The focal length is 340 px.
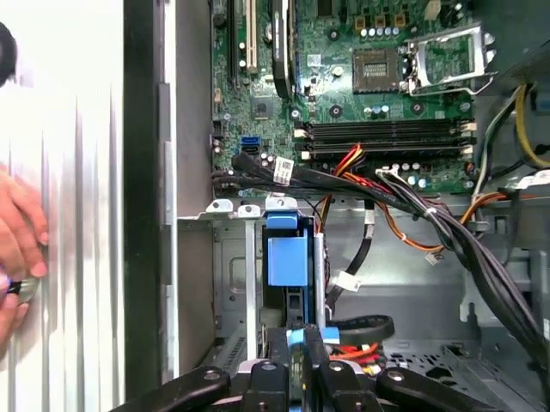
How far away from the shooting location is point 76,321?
361 mm

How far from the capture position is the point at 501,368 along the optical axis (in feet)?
0.92

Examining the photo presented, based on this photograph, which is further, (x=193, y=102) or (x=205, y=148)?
(x=205, y=148)

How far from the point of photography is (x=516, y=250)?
30.5 centimetres

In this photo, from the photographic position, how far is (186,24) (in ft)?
0.89

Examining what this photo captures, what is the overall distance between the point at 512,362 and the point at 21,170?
50.4 cm

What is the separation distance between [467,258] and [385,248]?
0.333 feet

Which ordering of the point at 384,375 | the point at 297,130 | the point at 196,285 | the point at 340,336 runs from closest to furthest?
the point at 384,375
the point at 340,336
the point at 196,285
the point at 297,130

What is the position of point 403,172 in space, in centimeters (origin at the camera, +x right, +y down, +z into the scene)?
(11.8, -3.4, 31.0)

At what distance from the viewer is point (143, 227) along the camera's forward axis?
0.17 m

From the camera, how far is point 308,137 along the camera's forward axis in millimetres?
313

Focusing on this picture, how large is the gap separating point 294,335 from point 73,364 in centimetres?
32.6

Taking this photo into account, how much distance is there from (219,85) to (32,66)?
221 millimetres

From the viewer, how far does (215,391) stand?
3.83 inches

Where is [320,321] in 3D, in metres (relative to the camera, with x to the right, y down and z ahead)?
(0.027, 0.063, 0.190)

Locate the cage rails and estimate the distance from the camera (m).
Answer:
(251,287), 0.188 m

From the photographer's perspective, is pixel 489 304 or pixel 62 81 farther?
pixel 62 81

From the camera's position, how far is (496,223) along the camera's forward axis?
10.72 inches
